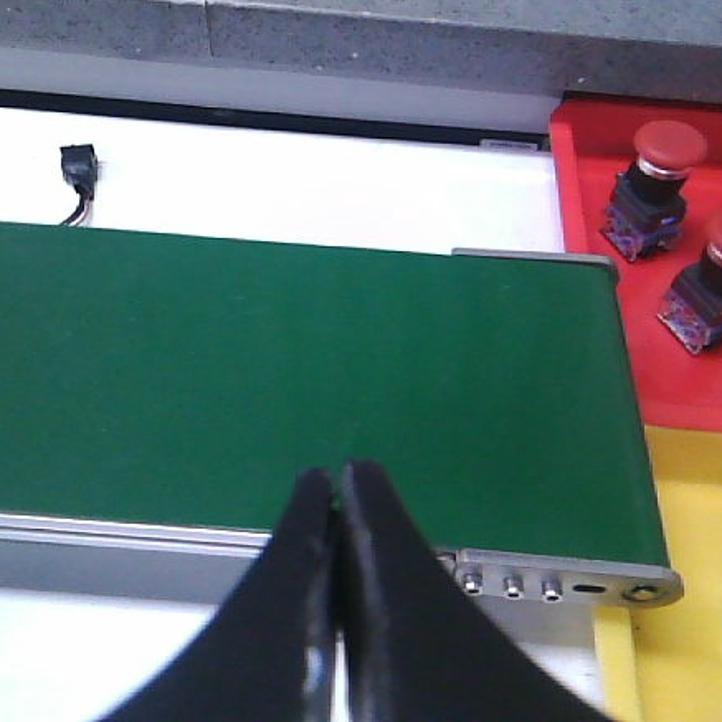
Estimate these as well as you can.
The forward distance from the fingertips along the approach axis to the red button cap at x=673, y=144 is 33.7 cm.
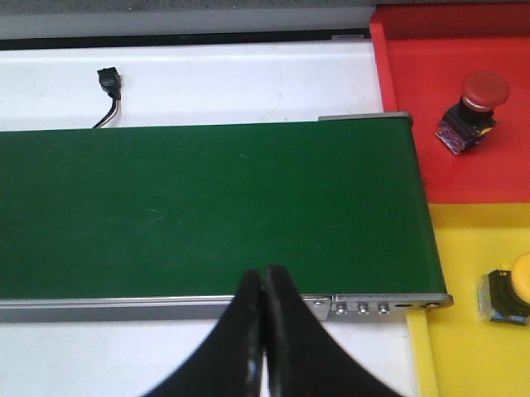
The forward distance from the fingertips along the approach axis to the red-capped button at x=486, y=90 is 25.5 cm.
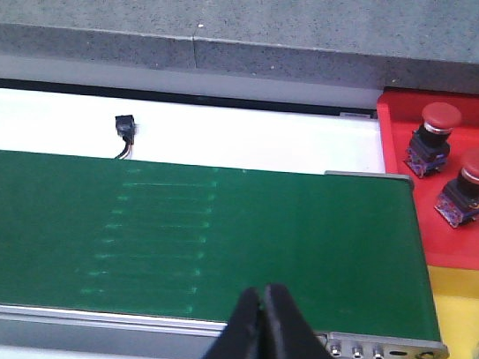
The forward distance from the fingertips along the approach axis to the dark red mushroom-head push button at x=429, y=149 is 34.7 cm.
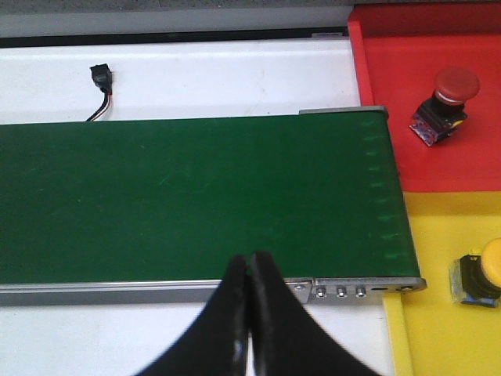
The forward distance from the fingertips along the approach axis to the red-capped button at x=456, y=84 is 25.7 cm.
